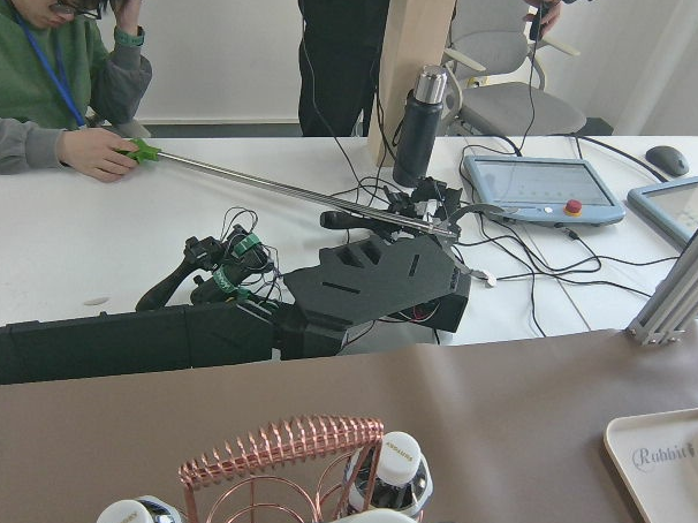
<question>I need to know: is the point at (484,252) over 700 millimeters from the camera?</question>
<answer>yep</answer>
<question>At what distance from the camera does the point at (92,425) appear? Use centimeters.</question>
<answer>Estimated at 55.6 centimeters.</answer>
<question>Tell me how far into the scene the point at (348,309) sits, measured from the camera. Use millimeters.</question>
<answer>The depth is 684 millimeters.</answer>
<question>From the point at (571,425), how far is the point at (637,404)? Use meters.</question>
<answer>Close to 0.101 meters.</answer>
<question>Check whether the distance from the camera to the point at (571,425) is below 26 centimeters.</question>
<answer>nope</answer>
